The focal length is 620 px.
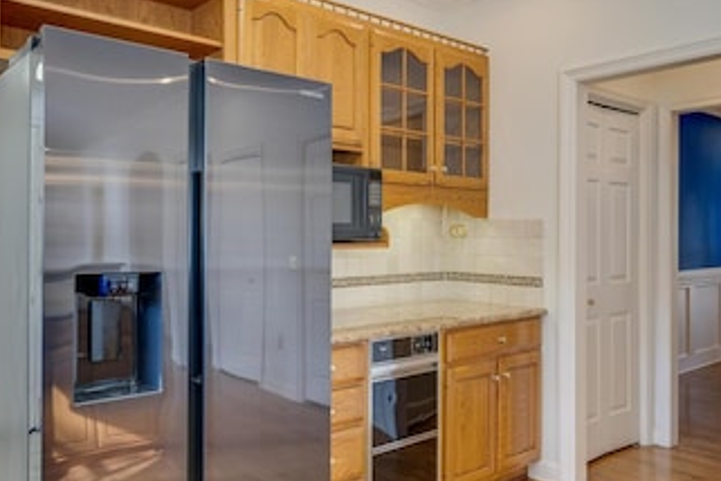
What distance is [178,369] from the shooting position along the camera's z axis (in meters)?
1.75

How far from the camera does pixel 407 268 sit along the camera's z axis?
386cm

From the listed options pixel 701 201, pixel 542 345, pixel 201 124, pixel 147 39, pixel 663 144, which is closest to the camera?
pixel 201 124

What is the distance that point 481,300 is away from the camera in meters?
3.94

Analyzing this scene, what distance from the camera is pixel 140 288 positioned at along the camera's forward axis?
5.59 feet

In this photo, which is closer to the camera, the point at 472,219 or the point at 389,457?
the point at 389,457

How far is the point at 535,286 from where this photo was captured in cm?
373

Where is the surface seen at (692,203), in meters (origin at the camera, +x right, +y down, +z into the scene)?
(3.20, -0.36, 6.78)

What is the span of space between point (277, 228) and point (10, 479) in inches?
42.5

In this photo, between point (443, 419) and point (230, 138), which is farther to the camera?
point (443, 419)

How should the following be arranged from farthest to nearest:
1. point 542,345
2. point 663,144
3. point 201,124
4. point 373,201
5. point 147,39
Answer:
1. point 663,144
2. point 542,345
3. point 373,201
4. point 147,39
5. point 201,124

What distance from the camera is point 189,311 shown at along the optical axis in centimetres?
179

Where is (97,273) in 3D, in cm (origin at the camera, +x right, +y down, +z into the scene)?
(-70, 9, 156)

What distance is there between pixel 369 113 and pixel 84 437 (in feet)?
6.87

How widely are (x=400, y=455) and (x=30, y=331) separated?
185 centimetres

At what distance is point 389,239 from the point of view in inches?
143

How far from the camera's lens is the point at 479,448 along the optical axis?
3256mm

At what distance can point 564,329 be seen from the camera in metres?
3.60

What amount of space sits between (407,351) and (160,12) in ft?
6.12

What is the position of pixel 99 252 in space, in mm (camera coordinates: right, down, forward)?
(-695, 32, 1553)

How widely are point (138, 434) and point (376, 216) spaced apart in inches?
66.7

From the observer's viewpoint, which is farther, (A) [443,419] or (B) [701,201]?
(B) [701,201]

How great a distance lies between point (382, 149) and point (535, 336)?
1368mm
